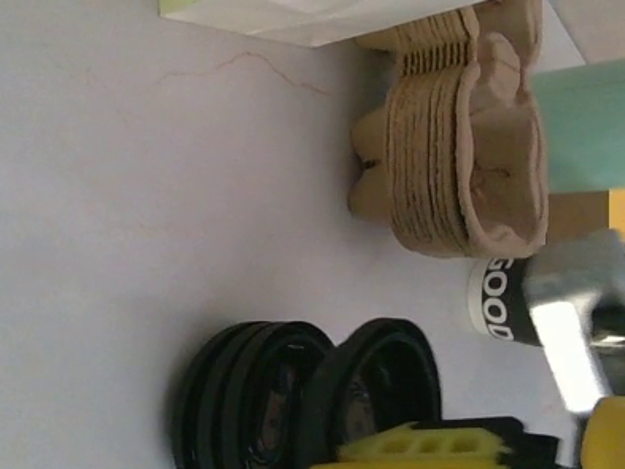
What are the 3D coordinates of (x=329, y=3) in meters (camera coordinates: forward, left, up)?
(0.268, -0.007, 0.100)

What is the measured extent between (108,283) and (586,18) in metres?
0.677

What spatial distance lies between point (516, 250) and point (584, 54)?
0.549 metres

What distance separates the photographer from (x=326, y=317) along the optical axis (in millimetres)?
368

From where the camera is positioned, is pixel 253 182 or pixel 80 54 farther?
pixel 253 182

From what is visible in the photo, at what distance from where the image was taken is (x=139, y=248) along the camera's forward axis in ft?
0.878

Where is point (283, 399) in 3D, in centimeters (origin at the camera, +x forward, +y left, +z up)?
(27.5, 1.3, -7.1)

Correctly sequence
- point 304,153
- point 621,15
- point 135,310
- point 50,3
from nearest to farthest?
point 50,3 → point 135,310 → point 304,153 → point 621,15

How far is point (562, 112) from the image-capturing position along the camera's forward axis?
492mm

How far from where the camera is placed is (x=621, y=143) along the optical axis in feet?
1.545

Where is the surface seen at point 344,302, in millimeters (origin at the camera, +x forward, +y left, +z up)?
(380, -18, -40)

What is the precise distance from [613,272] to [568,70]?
0.407 meters

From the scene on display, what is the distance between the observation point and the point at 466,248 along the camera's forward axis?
33.0 cm

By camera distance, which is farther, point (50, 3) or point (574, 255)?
point (50, 3)

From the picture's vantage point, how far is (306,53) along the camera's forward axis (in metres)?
0.354

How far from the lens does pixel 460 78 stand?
320mm

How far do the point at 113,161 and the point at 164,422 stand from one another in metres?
0.117

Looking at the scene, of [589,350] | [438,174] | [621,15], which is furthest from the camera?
[621,15]

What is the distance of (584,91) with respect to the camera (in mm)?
486

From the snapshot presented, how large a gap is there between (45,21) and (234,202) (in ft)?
0.403

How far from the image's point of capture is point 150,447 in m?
0.272

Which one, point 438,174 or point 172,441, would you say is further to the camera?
point 438,174

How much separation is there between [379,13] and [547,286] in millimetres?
173
